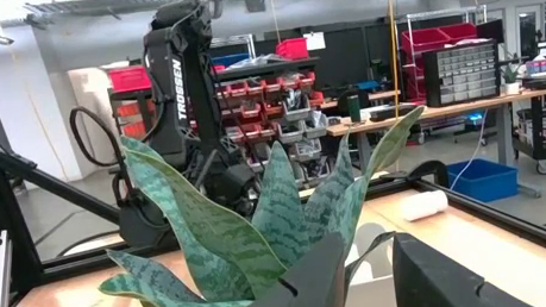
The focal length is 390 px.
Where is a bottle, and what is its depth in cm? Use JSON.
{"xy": [422, 205], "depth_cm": 65.9}
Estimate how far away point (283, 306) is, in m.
0.064
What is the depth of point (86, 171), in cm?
493.9
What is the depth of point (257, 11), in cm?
485.5
